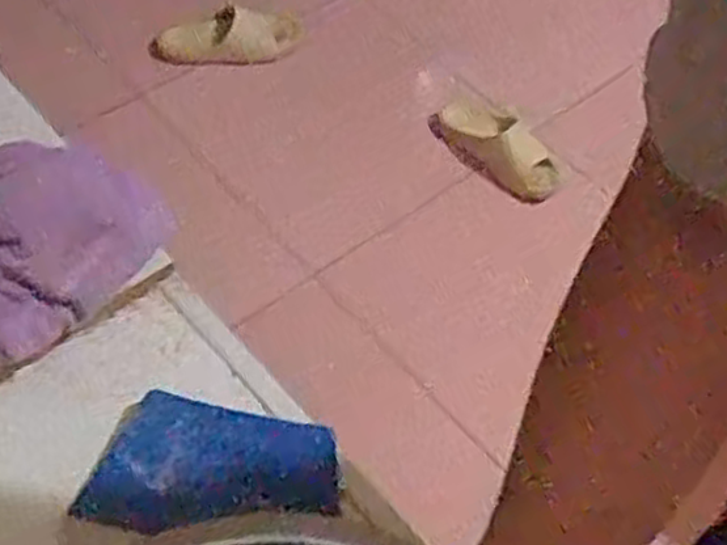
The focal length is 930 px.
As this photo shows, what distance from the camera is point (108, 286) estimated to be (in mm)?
666

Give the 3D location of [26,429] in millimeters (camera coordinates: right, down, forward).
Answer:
(-233, 108, 641)

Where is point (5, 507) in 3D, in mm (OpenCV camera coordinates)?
(-244, 160, 630)

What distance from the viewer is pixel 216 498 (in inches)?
24.32

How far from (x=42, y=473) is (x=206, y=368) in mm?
132

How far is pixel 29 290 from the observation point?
24.96 inches

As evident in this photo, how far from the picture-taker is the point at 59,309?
2.127 ft

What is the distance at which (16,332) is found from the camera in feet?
2.092

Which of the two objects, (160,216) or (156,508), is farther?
(160,216)

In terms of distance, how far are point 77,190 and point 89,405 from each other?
0.500 feet

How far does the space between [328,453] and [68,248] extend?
0.745 ft

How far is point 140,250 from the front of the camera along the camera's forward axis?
0.671 meters

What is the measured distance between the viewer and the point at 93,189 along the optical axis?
2.183ft

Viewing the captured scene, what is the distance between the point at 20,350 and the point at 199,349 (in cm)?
12.4

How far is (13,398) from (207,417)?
13.9 centimetres

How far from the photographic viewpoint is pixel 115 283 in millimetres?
669

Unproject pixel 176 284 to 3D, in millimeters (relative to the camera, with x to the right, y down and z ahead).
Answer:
(-142, 9, 702)

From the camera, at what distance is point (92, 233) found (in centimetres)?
64.9

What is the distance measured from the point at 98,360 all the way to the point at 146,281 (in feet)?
0.222

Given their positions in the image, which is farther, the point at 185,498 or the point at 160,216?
the point at 160,216

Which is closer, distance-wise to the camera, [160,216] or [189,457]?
[189,457]
